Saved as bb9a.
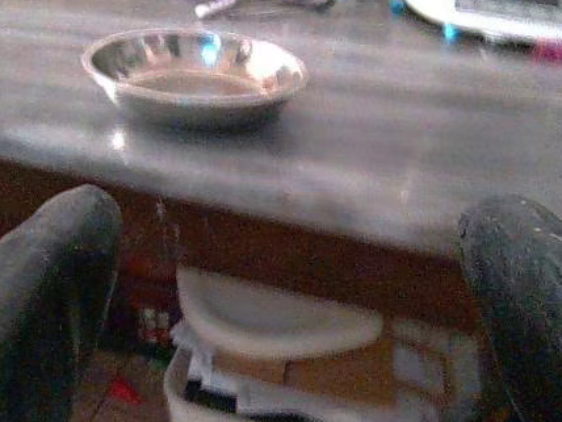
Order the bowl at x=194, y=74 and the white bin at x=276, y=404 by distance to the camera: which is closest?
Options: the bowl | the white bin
the bowl
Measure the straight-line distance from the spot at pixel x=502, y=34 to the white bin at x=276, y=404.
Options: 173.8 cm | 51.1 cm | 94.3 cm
51.1 cm
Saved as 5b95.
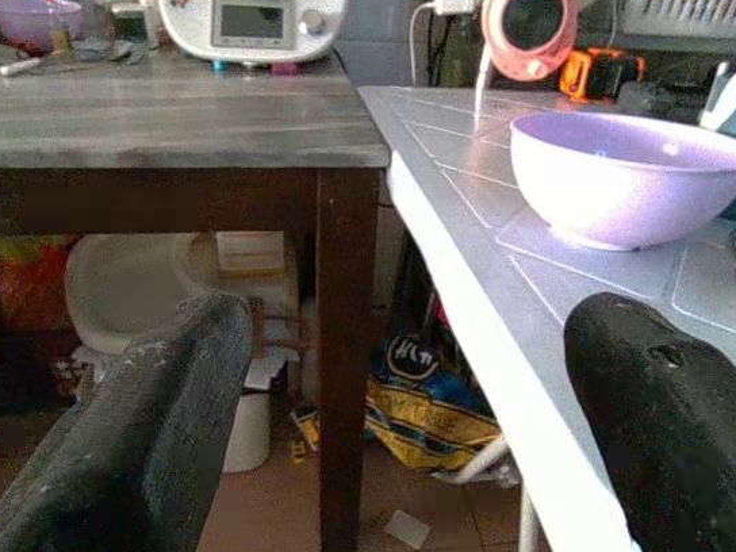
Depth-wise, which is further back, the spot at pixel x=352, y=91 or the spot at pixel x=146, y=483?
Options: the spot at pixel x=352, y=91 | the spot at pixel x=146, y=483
the spot at pixel x=352, y=91
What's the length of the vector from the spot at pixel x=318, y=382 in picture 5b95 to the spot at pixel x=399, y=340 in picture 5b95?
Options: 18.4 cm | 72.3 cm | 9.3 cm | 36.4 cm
36.4 cm
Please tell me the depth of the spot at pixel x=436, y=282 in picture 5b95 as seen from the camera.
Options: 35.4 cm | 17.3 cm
35.4 cm
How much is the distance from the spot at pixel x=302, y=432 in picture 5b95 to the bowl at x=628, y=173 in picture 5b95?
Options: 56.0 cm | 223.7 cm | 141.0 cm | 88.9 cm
88.9 cm
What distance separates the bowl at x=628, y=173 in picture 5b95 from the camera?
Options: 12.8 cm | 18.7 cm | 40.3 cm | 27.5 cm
27.5 cm
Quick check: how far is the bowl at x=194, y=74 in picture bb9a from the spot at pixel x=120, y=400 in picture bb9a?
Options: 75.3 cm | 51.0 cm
75.3 cm
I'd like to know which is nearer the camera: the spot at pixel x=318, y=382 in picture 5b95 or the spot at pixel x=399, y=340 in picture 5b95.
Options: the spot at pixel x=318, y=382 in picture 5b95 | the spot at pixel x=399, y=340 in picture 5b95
the spot at pixel x=318, y=382 in picture 5b95
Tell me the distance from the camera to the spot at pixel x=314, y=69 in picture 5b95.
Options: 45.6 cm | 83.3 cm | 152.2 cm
83.3 cm
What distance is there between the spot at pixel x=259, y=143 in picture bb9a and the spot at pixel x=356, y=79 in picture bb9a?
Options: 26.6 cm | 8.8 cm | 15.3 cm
15.3 cm
